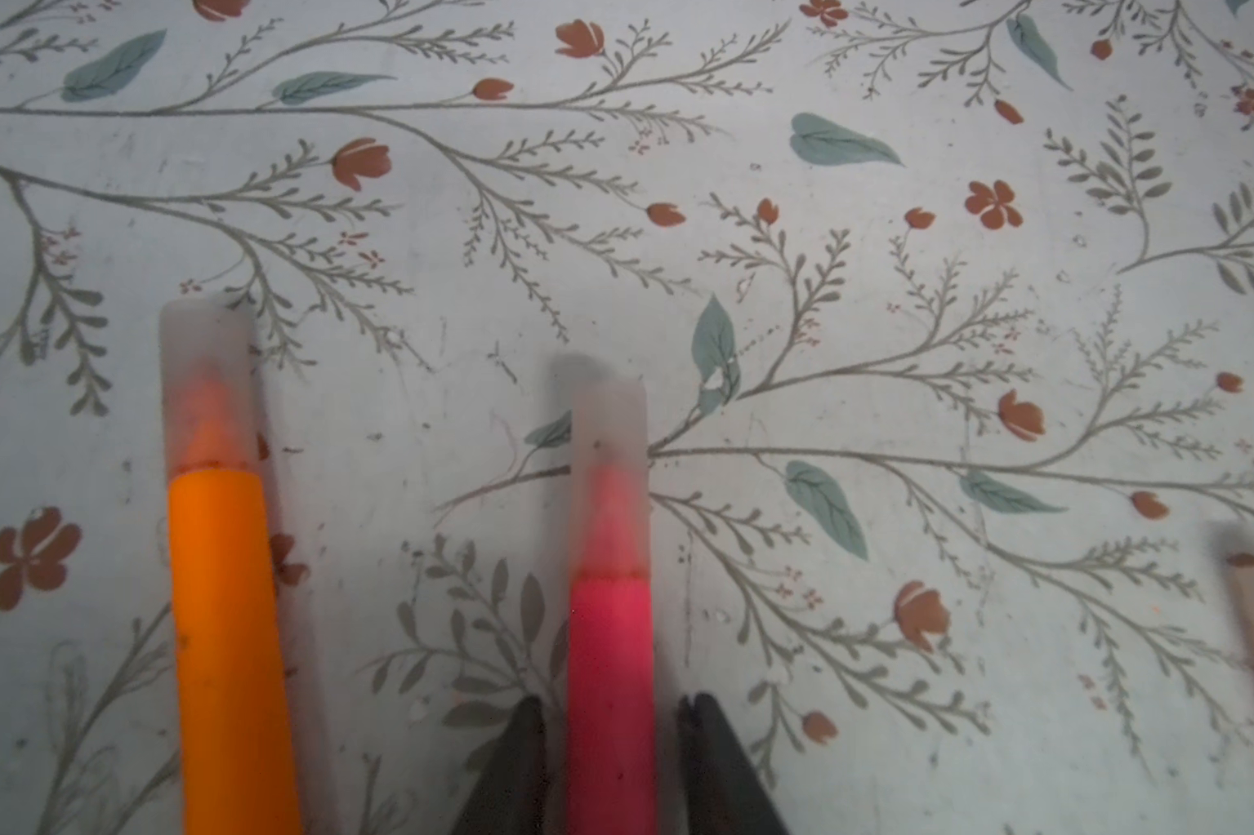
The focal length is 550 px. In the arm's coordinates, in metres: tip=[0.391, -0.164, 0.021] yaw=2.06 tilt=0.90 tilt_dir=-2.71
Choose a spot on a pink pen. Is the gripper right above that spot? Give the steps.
Pink pen: at (609, 687)
Spot straight below the gripper: (608, 731)
Gap right in the image ≈ -0.001 m
Gap up in the image ≈ 0.006 m
Image right, in the arm's axes = (cos(yaw), sin(yaw)) = (cos(2.06), sin(2.06)) = (-0.470, 0.883)
Image up, in the arm's axes = (-sin(yaw), cos(yaw)) = (-0.883, -0.470)
Move = gap right × image right + gap up × image up = -0.001 × (-0.470, 0.883) + 0.006 × (-0.883, -0.470) = (-0.005, -0.004) m
New position = tip + move = (0.391, -0.164) + (-0.005, -0.004) = (0.386, -0.168) m
Length of the move = √((-0.005)² + (-0.004)²) = 0.006 m
Lined up (within 0.02 m)? 0.006 < 0.02, so yes
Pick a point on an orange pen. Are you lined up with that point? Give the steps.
Orange pen: at (230, 644)
Spot straight below the gripper: (608, 731)
Gap right in the image ≈ -0.063 m
Gap up in the image ≈ 0.013 m
Image right, in the arm's axes = (cos(yaw), sin(yaw)) = (cos(2.06), sin(2.06)) = (-0.470, 0.883)
Image up, in the arm's axes = (-sin(yaw), cos(yaw)) = (-0.883, -0.470)
Move = gap right × image right + gap up × image up = -0.063 × (-0.470, 0.883) + 0.013 × (-0.883, -0.470) = (0.018, -0.062) m
New position = tip + move = (0.391, -0.164) + (0.018, -0.062) = (0.409, -0.226) m
Length of the move = √(0.018² + (-0.062)²) = 0.065 m
Lined up (within 0.02 m)? 0.065 ≥ 0.02, so no
